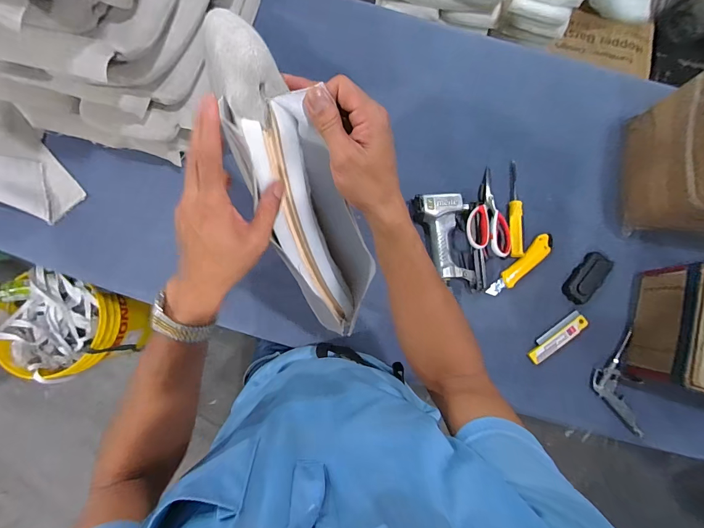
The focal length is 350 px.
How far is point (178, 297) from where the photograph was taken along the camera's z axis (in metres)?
0.315

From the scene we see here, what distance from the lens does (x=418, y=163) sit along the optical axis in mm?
807

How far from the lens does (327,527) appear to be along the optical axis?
0.747 feet

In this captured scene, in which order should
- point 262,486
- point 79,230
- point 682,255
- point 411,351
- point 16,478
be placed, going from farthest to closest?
point 16,478, point 79,230, point 682,255, point 411,351, point 262,486

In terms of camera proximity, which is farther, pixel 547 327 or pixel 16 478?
pixel 16 478

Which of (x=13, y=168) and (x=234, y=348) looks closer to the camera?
(x=13, y=168)

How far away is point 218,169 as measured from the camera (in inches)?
11.31

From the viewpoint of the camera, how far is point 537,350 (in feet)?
2.199

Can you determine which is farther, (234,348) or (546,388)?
(234,348)

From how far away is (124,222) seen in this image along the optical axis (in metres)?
0.709

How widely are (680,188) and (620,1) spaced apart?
1587mm

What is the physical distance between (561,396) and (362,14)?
89.5cm

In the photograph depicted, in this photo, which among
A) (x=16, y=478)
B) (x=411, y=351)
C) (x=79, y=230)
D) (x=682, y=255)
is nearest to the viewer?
(x=411, y=351)

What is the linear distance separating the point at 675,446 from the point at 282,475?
925 mm

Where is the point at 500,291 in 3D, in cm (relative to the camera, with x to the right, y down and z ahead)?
(29.6, 5.4, 68.8)

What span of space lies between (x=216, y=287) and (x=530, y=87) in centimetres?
71.9

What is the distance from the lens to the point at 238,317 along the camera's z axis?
676mm

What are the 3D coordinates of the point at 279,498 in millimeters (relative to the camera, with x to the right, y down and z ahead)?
(-54, 173, 256)

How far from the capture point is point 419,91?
2.548ft

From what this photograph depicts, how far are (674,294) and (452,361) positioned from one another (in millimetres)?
510

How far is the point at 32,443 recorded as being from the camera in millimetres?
1485

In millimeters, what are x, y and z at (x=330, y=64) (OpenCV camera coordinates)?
(-52, -471, 818)

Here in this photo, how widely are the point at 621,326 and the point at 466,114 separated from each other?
0.526 metres
